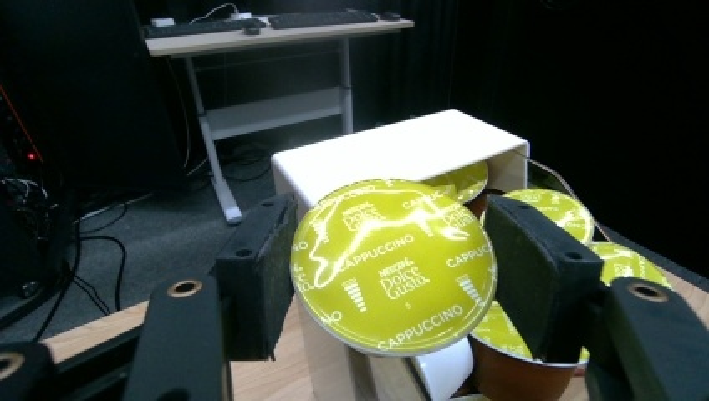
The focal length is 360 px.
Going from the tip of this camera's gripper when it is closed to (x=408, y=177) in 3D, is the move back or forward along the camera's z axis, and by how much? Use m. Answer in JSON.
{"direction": "forward", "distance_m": 0.069}

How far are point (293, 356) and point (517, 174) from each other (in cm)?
28.6

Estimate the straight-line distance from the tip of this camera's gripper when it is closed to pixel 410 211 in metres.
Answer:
0.020

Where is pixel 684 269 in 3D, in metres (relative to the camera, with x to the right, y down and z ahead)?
(0.947, 0.198, 1.034)

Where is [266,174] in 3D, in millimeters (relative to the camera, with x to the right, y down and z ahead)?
(-470, -141, 1939)

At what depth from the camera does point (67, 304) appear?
122.0cm

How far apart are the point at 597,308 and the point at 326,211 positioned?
63mm

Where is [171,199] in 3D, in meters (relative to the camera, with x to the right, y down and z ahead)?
(-0.889, -0.006, 1.753)

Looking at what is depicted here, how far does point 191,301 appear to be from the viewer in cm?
6.3

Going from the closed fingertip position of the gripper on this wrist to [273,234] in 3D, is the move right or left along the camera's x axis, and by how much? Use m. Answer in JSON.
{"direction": "left", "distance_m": 0.027}

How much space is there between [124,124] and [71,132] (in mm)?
262

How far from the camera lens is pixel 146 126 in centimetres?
140.0

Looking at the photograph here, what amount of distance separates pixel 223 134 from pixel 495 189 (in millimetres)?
1683

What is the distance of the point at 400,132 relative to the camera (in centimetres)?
22.6

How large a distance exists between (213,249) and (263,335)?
1.499m

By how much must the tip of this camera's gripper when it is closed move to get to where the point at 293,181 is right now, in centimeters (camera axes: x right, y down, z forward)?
(-4.0, -1.7, 6.9)

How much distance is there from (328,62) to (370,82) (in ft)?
1.356

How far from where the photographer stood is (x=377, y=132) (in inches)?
8.93

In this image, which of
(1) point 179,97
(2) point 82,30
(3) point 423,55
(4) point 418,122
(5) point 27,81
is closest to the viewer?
(4) point 418,122

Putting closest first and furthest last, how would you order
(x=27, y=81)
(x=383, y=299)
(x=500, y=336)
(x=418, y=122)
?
(x=383, y=299) < (x=500, y=336) < (x=418, y=122) < (x=27, y=81)

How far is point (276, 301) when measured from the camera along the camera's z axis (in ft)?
0.264

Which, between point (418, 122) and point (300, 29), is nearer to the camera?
point (418, 122)

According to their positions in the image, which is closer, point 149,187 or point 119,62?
point 119,62

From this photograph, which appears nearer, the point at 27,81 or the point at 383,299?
the point at 383,299

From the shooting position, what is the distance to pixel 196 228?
1571 mm

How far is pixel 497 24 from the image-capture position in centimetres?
133.2

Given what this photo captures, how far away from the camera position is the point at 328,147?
0.689ft
